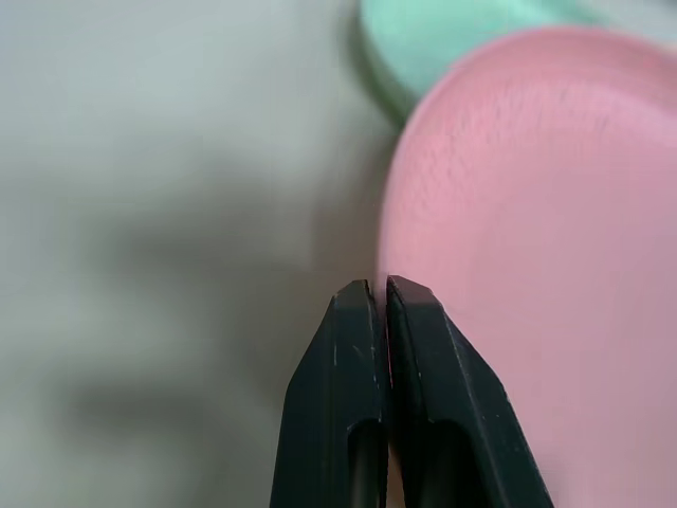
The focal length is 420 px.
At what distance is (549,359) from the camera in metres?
0.122

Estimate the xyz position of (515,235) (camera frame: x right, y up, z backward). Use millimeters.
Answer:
(58, 6, -137)

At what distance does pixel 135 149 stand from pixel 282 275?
0.070 meters

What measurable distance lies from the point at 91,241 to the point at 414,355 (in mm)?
106

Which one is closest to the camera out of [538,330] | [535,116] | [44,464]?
[44,464]

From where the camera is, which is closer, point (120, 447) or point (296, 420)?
point (296, 420)

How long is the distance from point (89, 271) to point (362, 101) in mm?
130

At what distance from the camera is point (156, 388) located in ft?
0.360

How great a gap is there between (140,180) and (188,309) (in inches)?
1.99

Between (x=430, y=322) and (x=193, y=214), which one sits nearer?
(x=430, y=322)

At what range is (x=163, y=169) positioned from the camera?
5.74 inches

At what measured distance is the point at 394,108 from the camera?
0.601 feet

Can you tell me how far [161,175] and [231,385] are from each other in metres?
0.077

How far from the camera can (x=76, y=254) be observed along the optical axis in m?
0.123

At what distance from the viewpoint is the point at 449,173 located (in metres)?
0.137

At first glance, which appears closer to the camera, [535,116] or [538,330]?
[538,330]

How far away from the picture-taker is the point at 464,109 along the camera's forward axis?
0.144m

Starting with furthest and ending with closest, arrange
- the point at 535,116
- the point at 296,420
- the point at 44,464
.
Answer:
the point at 535,116 > the point at 44,464 > the point at 296,420

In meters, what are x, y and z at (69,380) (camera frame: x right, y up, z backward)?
(-0.069, -0.032, -0.106)

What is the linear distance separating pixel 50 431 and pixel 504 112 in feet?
0.548

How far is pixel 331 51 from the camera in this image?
20.3 cm

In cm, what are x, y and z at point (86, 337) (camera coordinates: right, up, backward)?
(-6.8, -2.2, -11.2)

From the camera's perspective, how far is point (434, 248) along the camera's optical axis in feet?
0.417
